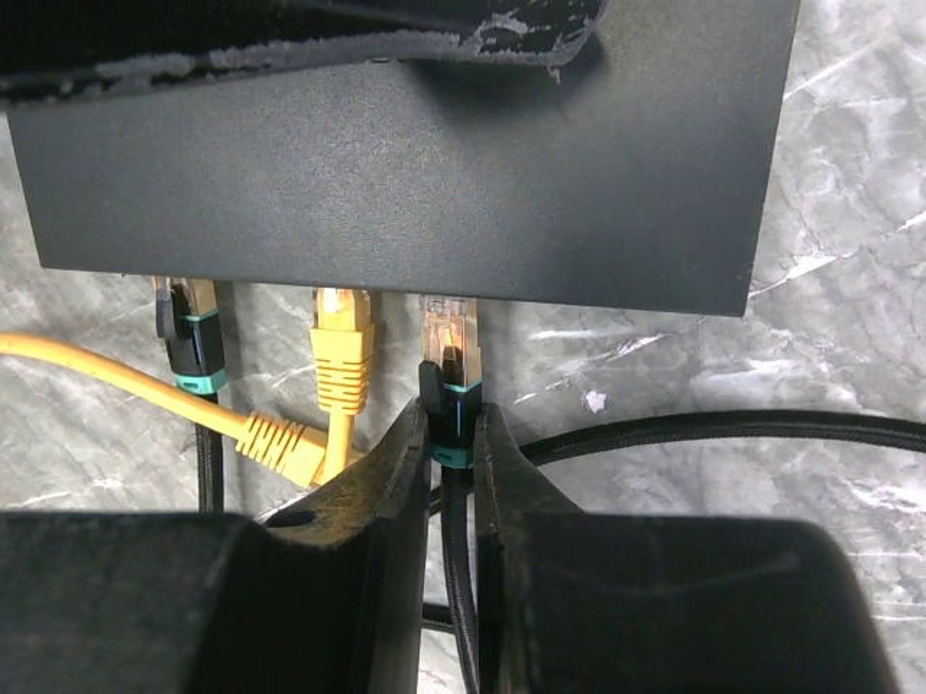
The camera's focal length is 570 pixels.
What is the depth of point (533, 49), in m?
0.075
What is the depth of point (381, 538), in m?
0.064
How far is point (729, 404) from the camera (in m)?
0.137
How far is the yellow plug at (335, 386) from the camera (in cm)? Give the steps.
Physical size: about 1.2 cm
Edges: (317, 386), (368, 386)
Apparent size = 368 - 317 = 51 px
Distance = focal length * physical size / apparent size = 570 * 1.2 / 51 = 13.4 cm
